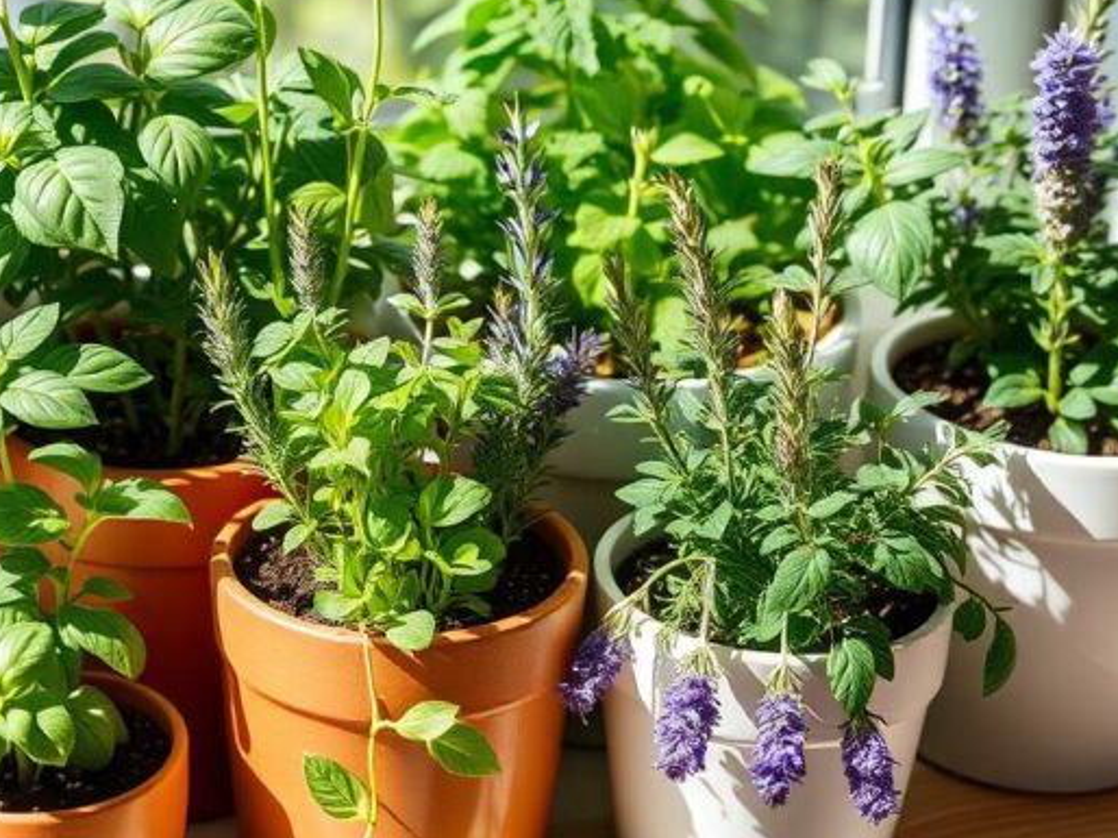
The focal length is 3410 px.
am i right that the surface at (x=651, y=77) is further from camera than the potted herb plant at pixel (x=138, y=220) yes
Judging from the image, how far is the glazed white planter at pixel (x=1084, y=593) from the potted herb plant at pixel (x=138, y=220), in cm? Somewhere around 38.3 cm.
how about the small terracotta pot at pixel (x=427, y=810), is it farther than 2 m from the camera no
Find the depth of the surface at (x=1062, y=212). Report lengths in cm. It's roughly 126.7 cm from the lens.
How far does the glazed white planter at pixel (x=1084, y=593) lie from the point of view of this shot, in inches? It's 50.4 in away.
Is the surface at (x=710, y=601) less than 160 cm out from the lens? yes
